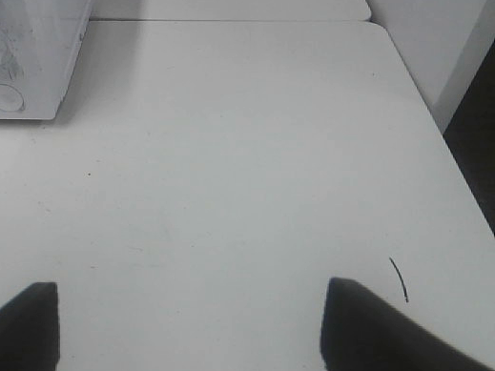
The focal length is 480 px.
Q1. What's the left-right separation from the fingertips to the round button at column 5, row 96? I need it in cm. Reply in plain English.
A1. Just about 18.1 cm to the left.

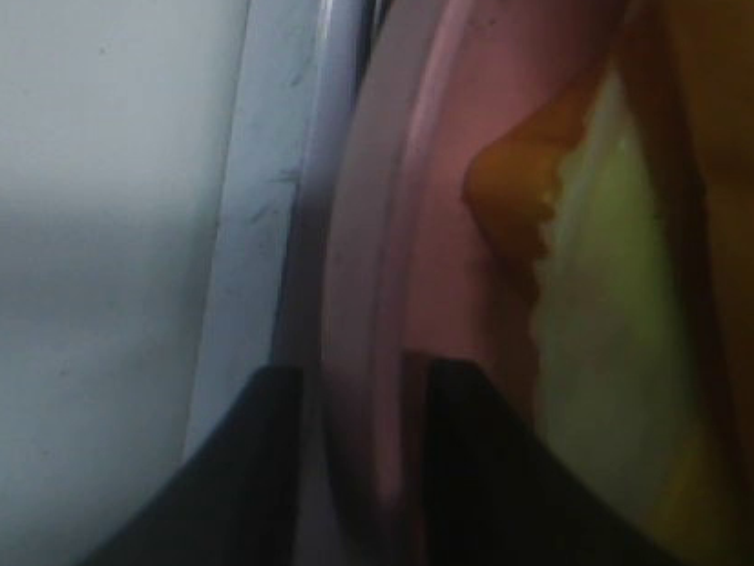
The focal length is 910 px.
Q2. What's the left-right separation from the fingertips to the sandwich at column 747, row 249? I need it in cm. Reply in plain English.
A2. Just about 4.8 cm to the right.

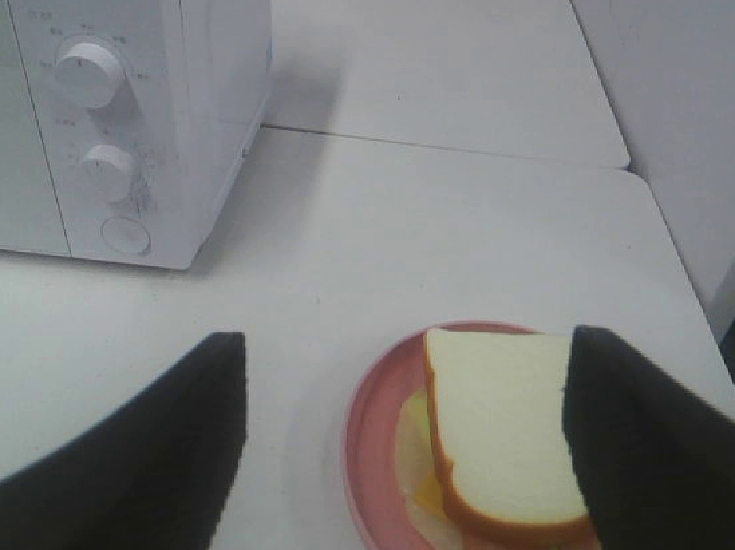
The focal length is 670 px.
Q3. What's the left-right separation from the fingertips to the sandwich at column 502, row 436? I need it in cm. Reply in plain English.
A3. Just about 6.0 cm to the right.

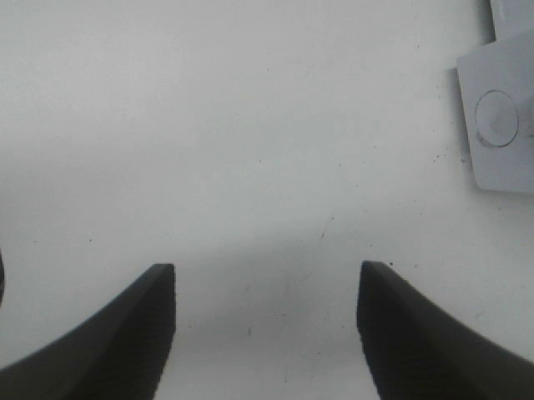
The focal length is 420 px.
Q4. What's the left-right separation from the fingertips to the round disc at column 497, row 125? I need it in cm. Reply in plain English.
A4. Just about 14.7 cm to the right.

